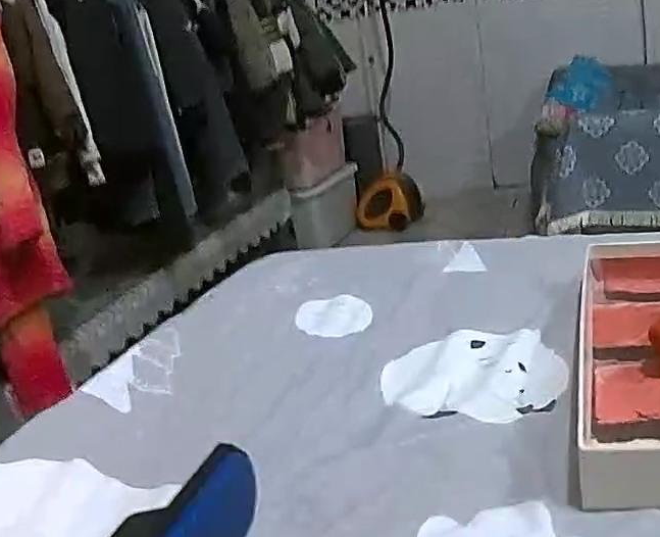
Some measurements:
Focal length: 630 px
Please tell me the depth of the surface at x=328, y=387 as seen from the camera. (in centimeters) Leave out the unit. 37.2
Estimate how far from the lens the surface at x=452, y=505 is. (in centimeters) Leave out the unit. 25.7
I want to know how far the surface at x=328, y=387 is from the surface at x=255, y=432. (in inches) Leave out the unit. 2.2
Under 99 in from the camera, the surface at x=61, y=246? Yep.
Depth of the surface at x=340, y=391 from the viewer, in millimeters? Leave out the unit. 366
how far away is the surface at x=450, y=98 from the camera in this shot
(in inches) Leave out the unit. 135.9
